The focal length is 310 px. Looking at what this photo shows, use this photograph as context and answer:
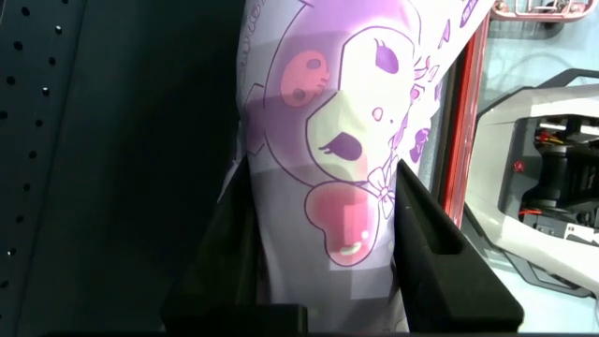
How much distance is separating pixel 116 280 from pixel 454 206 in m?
0.252

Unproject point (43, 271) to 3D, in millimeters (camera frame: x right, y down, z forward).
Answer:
(-202, 76, 245)

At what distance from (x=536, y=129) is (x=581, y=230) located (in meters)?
0.271

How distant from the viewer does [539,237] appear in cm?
78.7

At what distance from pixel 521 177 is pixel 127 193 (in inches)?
35.48

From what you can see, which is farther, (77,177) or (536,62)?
(536,62)

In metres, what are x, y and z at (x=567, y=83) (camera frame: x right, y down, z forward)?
(0.717, -0.242, 0.817)

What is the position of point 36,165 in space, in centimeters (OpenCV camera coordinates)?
(-20.2, -0.7, 23.9)

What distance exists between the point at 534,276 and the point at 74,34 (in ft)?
3.687

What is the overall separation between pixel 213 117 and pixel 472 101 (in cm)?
18.8

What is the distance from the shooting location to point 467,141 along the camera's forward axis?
208 millimetres

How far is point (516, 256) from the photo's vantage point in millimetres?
854

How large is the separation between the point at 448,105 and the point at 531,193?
0.769 m

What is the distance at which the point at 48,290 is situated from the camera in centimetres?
24.4

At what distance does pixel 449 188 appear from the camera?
8.05 inches

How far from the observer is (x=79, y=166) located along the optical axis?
0.246 m

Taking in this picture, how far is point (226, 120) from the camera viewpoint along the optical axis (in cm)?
24.1

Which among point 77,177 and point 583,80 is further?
point 583,80

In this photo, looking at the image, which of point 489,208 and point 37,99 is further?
point 489,208

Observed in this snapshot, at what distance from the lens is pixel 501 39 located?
98.7 cm

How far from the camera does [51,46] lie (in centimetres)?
23.5
